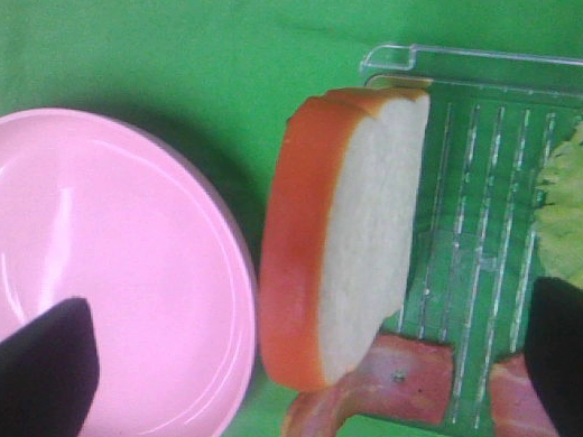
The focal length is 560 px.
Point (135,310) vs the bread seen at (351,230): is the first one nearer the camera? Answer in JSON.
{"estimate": false}
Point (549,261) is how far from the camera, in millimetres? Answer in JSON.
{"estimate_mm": 261}
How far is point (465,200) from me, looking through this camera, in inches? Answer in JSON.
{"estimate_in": 10.6}
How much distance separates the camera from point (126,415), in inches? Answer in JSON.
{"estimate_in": 13.1}
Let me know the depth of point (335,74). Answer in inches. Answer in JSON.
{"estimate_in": 10.8}
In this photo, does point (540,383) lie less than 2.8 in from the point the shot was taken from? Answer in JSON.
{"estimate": false}
